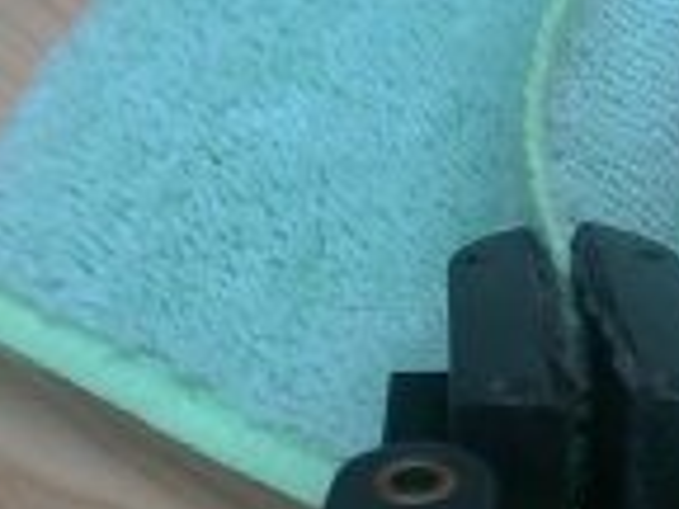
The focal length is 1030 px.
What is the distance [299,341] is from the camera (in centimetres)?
13.0

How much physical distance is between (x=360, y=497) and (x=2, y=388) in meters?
0.093

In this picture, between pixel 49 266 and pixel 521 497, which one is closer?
pixel 521 497

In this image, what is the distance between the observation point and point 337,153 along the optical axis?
151 millimetres

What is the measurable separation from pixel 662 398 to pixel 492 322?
0.019 m

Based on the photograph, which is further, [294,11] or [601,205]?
[294,11]

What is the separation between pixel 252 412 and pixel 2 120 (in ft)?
0.263

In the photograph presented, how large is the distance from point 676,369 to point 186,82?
4.24 inches

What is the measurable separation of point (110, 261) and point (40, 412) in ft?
0.076

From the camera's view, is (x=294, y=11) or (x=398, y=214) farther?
(x=294, y=11)

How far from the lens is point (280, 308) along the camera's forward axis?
135 millimetres

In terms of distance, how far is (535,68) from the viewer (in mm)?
134

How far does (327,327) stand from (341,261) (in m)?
0.011

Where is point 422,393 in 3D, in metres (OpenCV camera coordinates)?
(0.007, 0.012, 0.089)

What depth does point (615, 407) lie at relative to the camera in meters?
0.080

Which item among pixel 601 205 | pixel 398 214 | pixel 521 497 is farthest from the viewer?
pixel 398 214

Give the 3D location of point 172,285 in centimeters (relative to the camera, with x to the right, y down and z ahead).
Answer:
(-2.2, 0.4, 14.1)

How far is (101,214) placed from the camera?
0.495ft

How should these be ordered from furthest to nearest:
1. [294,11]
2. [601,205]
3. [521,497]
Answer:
[294,11] > [601,205] > [521,497]

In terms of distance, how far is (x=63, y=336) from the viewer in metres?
0.138

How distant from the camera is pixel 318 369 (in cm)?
12.6

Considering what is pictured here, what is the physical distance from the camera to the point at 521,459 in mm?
77

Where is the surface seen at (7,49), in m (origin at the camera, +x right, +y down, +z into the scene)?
(-0.056, -0.035, 0.183)
